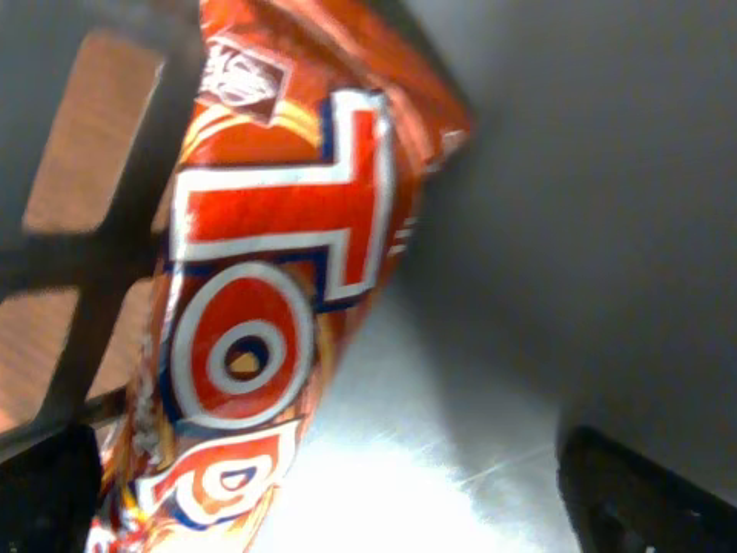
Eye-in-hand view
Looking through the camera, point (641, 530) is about 76 millimeters away.
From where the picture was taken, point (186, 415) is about 79 millimeters away.
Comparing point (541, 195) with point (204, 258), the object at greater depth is point (541, 195).
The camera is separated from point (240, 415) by 83 millimeters.
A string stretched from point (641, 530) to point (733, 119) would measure 67 millimeters.
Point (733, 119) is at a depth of 87 millimeters.
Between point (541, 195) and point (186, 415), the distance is 74 millimeters.
